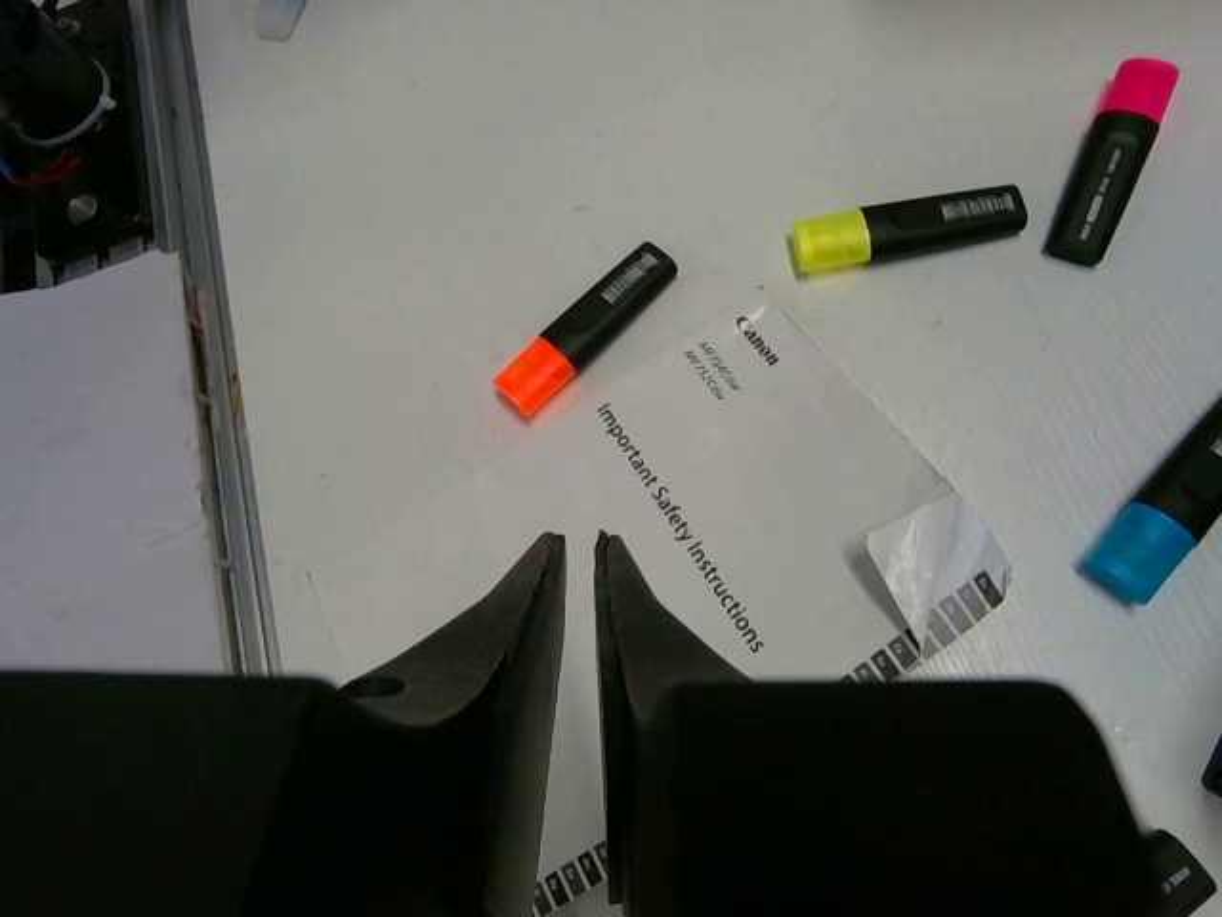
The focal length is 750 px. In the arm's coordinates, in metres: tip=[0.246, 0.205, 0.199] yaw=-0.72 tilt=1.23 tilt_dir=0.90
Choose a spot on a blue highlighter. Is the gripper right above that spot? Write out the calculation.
Blue highlighter: pixel (1173, 511)
Going straight down, the gripper lands at: (660, 647)
Offset right in the image ≈ 0.205 m
Offset up in the image ≈ 0.048 m
Image right, in the arm's axes = (cos(yaw), sin(yaw)) = (cos(-0.72), sin(-0.72)) = (0.752, -0.659)
Image up, in the arm's axes = (-sin(yaw), cos(yaw)) = (0.659, 0.752)
Move = offset right * image right + offset up * image up = 0.205 * (0.752, -0.659) + 0.048 * (0.659, 0.752) = (0.186, -0.099) m
Target = tip + move = (0.246, 0.205) + (0.186, -0.099) = (0.432, 0.106) m
Length of the move = sqrt(0.186^2 + (-0.099)^2) = 0.211 m
Lined up (within 0.02 m)? 0.211 >= 0.02, so no
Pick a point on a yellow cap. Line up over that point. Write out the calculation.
Yellow cap: pixel (833, 239)
Going straight down, the gripper lands at: (660, 647)
Offset right in the image ≈ 0.087 m
Offset up in the image ≈ 0.184 m
Image right, in the arm's axes = (cos(yaw), sin(yaw)) = (cos(-0.72), sin(-0.72)) = (0.752, -0.659)
Image up, in the arm's axes = (-sin(yaw), cos(yaw)) = (0.659, 0.752)
Move = offset right * image right + offset up * image up = 0.087 * (0.752, -0.659) + 0.184 * (0.659, 0.752) = (0.187, 0.081) m
Target = tip + move = (0.246, 0.205) + (0.187, 0.081) = (0.433, 0.286) m
Length of the move = sqrt(0.187^2 + 0.081^2) = 0.204 m
Lined up to begin with (within 0.02 m)? 0.204 >= 0.02, so no
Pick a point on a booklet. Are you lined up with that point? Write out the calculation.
Booklet: pixel (778, 514)
Going straight down, the gripper lands at: (660, 647)
Offset right in the image ≈ 0.052 m
Offset up in the image ≈ 0.053 m
Image right, in the arm's axes = (cos(yaw), sin(yaw)) = (cos(-0.72), sin(-0.72)) = (0.752, -0.659)
Image up, in the arm's axes = (-sin(yaw), cos(yaw)) = (0.659, 0.752)
Move = offset right * image right + offset up * image up = 0.052 * (0.752, -0.659) + 0.053 * (0.659, 0.752) = (0.074, 0.006) m
Target = tip + move = (0.246, 0.205) + (0.074, 0.006) = (0.320, 0.211) m
Length of the move = sqrt(0.074^2 + 0.006^2) = 0.074 m
Lined up (within 0.02 m)? 0.074 >= 0.02, so no
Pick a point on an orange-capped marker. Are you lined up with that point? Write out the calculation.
Orange-capped marker: pixel (575, 339)
Going straight down, the gripper lands at: (660, 647)
Offset right in the image ≈ -0.036 m
Offset up in the image ≈ 0.143 m
Image right, in the arm's axes = (cos(yaw), sin(yaw)) = (cos(-0.72), sin(-0.72)) = (0.752, -0.659)
Image up, in the arm's axes = (-sin(yaw), cos(yaw)) = (0.659, 0.752)
Move = offset right * image right + offset up * image up = -0.036 * (0.752, -0.659) + 0.143 * (0.659, 0.752) = (0.067, 0.131) m
Target = tip + move = (0.246, 0.205) + (0.067, 0.131) = (0.313, 0.336) m
Length of the move = sqrt(0.067^2 + 0.131^2) = 0.147 m
Lined up (within 0.02 m)? 0.147 >= 0.02, so no
